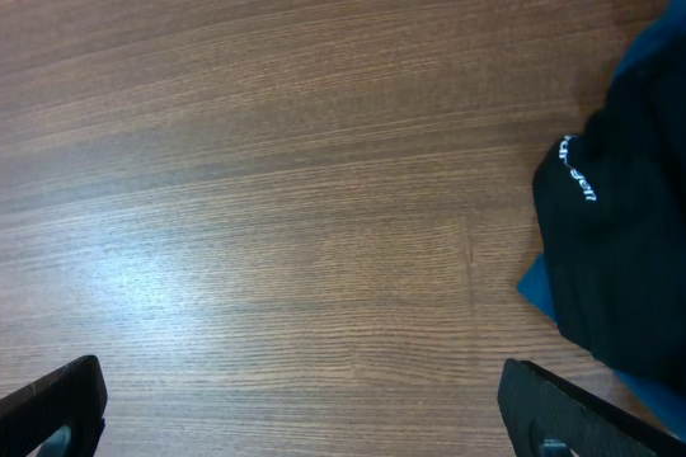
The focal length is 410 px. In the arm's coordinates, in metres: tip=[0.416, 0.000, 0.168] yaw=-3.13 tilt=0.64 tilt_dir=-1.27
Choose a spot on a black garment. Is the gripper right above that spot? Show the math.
Black garment: pixel (626, 184)
Spot straight below the gripper: (369, 331)
Gap right in the picture ≈ 0.139 m
Gap up in the picture ≈ 0.080 m
Picture right, in the arm's axes = (cos(yaw), sin(yaw)) = (cos(-3.13), sin(-3.13)) = (-1.000, -0.012)
Picture up, in the arm's axes = (-sin(yaw), cos(yaw)) = (0.012, -1.000)
Move = gap right * picture right + gap up * picture up = 0.139 * (-1.000, -0.012) + 0.080 * (0.012, -1.000) = (-0.138, -0.082) m
New position = tip + move = (0.416, 0.000) + (-0.138, -0.082) = (0.278, -0.082) m
Length of the move = sqrt((-0.138)^2 + (-0.082)^2) = 0.161 m
Lined up (within 0.02 m)? 0.161 >= 0.02, so no
